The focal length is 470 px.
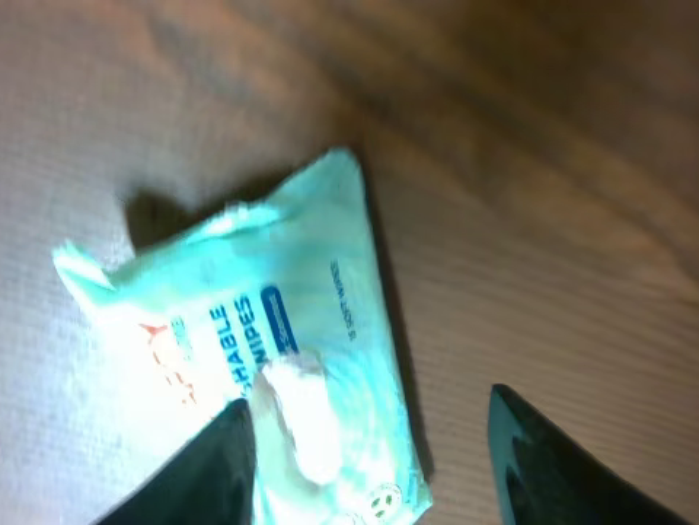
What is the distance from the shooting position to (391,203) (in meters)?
0.14

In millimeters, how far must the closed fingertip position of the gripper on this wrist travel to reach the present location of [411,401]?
73

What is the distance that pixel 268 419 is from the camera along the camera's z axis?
0.12 m

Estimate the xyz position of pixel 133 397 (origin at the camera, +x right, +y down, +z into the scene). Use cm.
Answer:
(-6.9, 4.3, 15.2)

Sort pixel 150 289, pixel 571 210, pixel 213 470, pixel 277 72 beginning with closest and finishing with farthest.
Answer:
1. pixel 213 470
2. pixel 150 289
3. pixel 277 72
4. pixel 571 210

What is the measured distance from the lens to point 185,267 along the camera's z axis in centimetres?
11.2

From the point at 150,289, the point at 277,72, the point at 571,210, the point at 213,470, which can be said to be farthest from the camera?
the point at 571,210

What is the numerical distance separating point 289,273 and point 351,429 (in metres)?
0.04

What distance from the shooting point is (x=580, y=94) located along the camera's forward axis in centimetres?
14.1

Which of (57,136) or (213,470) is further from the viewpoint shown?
(57,136)

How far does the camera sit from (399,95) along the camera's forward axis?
135 millimetres

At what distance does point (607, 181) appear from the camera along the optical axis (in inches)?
5.88

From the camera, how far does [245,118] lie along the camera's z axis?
0.13 meters

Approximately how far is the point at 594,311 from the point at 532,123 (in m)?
0.07

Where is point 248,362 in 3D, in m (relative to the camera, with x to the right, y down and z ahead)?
(-0.024, 0.024, 0.113)

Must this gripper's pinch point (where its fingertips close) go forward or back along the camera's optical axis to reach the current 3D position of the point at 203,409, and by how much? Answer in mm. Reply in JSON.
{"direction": "forward", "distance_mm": 21}

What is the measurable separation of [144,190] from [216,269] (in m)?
0.04

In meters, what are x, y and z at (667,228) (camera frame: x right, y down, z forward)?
(0.107, -0.012, 0.156)

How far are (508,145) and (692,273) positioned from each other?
3.31 inches

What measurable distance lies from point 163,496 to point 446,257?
4.36 inches

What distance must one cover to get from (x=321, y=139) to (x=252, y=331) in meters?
0.06

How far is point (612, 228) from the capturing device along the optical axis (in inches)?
6.06

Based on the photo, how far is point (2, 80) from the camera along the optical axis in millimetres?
124

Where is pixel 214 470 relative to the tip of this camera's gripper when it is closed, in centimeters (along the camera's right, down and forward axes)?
(-2.1, -0.5, -2.7)

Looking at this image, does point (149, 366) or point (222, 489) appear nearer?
point (222, 489)

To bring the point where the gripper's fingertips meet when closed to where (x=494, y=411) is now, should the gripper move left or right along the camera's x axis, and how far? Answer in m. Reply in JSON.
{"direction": "right", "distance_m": 0.025}

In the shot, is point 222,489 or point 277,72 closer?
point 222,489
